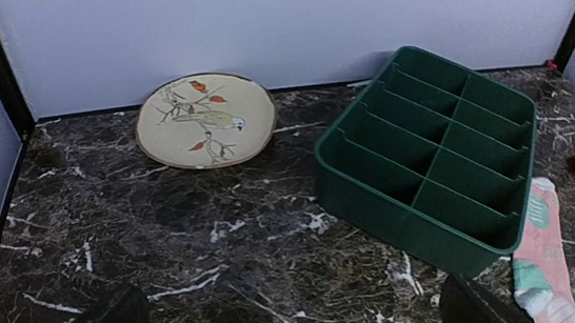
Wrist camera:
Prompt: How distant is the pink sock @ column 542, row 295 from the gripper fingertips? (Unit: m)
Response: 0.375 meters

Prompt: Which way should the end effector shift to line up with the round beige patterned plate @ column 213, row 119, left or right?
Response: Left

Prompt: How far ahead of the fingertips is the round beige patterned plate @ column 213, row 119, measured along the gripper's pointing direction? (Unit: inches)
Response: 15.6 inches

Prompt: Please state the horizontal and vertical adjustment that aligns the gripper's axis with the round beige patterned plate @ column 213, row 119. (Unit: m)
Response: Left by 0.110 meters / down by 0.127 meters

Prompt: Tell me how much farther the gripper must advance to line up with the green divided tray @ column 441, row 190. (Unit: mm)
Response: 233 millimeters

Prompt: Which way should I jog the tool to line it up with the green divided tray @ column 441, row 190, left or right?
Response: Right

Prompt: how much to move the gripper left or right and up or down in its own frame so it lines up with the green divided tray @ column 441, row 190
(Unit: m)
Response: Right by 0.163 meters / down by 0.136 meters

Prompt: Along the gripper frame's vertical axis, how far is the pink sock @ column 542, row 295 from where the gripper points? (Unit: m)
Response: Down by 0.216 meters

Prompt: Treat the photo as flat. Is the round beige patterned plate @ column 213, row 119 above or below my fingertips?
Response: Above

